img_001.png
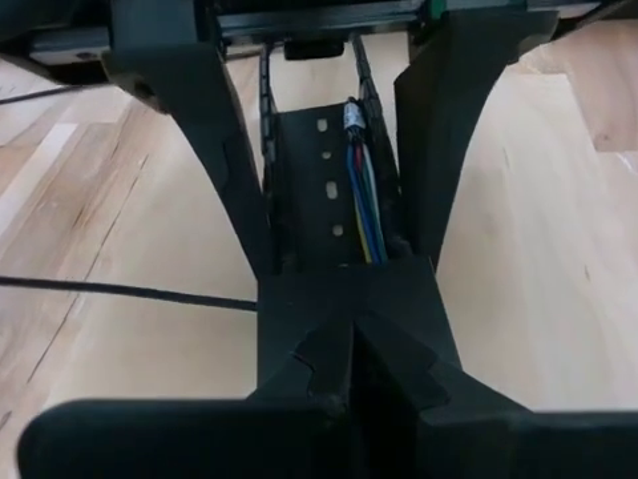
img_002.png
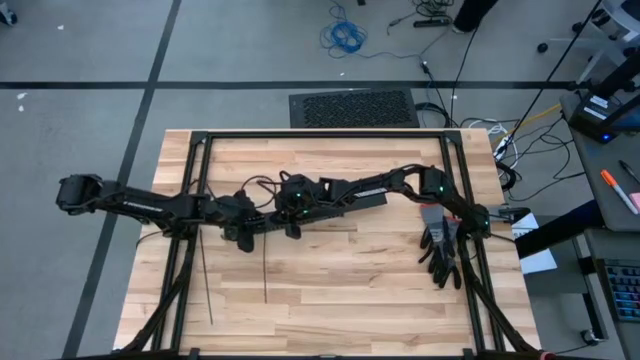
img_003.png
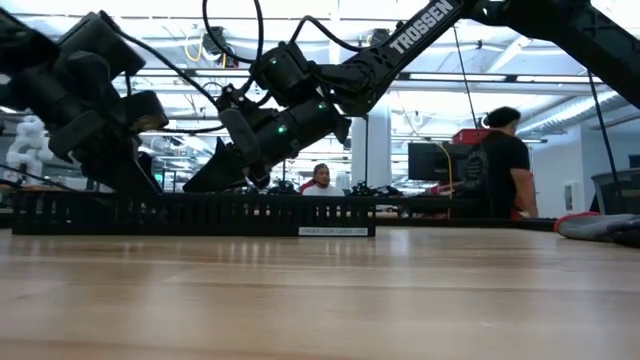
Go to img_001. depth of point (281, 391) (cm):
6.1
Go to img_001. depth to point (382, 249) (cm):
13.2
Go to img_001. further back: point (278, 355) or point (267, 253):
point (267, 253)
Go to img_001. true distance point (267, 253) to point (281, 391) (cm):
7.2
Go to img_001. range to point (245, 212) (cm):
12.9
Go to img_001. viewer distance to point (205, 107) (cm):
11.7
